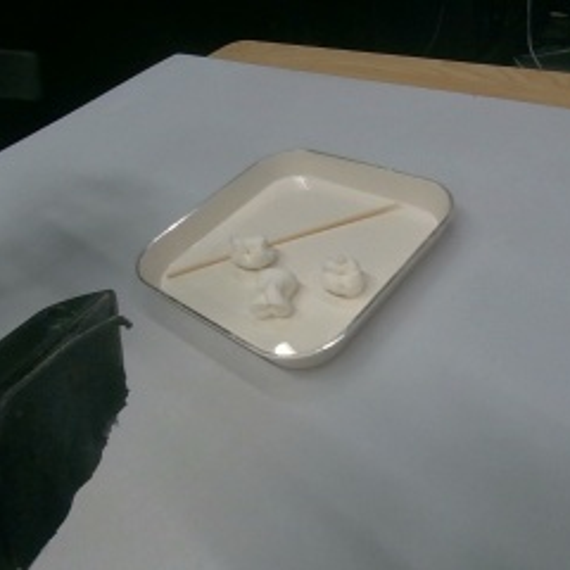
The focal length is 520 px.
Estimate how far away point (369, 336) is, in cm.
25.5
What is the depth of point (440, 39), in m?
1.490
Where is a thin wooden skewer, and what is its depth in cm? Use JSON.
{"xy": [374, 212], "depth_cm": 32.0}
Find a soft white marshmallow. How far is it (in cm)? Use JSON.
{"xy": [271, 305], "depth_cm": 26.9}
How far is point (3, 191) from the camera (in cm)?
46.0
